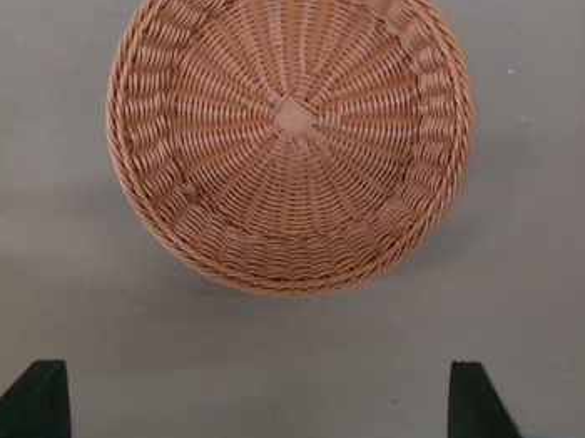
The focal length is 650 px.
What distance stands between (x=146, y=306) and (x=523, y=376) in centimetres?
36.5

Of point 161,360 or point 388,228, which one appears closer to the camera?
point 388,228

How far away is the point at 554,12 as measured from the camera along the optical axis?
0.53m

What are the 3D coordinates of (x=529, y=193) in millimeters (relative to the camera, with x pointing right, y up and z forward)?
(212, 24, 574)

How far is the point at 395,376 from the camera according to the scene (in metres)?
0.63

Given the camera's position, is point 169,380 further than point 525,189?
Yes

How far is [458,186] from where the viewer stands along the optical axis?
51.6cm

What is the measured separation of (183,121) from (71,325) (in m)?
0.23

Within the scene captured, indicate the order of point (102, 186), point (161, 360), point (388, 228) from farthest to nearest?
1. point (161, 360)
2. point (102, 186)
3. point (388, 228)

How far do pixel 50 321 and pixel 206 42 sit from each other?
0.31 m

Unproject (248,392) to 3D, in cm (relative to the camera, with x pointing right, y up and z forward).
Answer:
(-4.2, -16.6, 64.4)

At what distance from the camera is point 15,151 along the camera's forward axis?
0.59 metres

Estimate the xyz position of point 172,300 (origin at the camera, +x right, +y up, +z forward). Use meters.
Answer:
(-0.112, -0.075, 0.621)

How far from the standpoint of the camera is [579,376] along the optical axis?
2.041 feet

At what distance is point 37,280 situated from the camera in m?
0.62

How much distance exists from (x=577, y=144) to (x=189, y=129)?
1.118 ft

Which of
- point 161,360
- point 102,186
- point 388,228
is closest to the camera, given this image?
point 388,228

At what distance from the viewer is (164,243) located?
0.54 metres

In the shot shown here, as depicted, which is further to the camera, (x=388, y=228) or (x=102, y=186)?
(x=102, y=186)

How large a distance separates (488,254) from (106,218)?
1.154ft

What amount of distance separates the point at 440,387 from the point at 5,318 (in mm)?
421

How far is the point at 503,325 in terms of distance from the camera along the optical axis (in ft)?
2.01

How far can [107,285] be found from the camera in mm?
620
